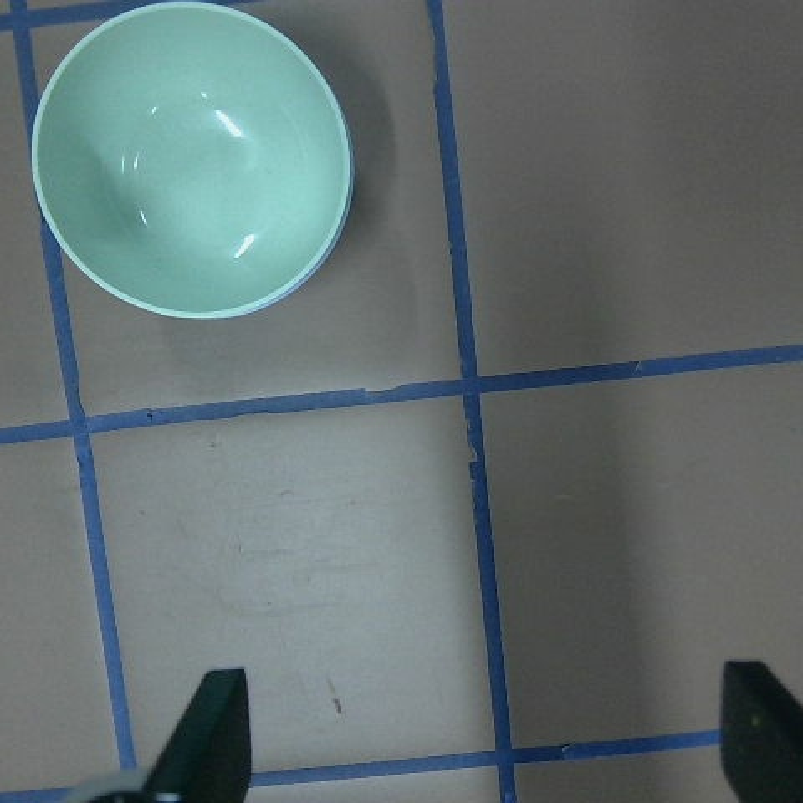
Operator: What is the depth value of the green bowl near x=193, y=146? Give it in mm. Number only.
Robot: 446
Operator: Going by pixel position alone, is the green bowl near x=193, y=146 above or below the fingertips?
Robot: above
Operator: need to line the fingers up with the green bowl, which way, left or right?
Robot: left
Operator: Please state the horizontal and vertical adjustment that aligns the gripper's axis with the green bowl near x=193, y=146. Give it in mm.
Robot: 145 to the left, 172 up
